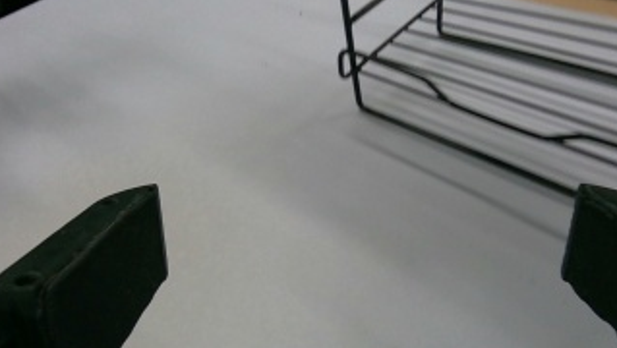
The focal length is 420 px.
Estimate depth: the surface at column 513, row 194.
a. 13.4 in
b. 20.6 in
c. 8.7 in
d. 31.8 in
c.
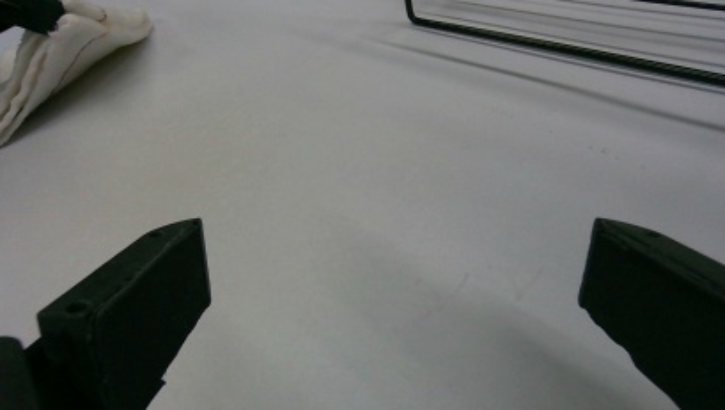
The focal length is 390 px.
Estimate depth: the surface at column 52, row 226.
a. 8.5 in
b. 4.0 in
a.
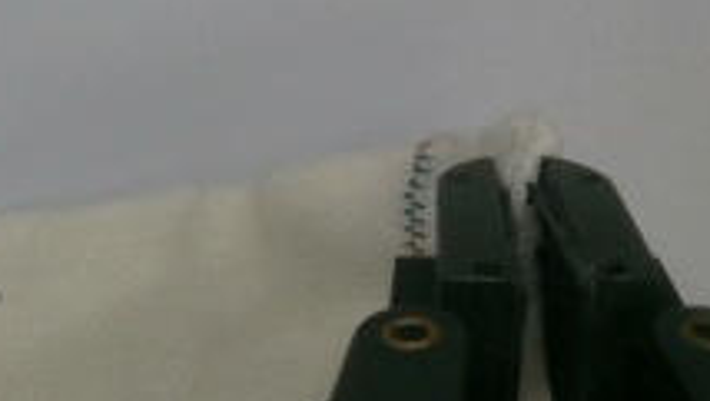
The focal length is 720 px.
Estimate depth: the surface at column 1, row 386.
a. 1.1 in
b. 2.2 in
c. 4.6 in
c.
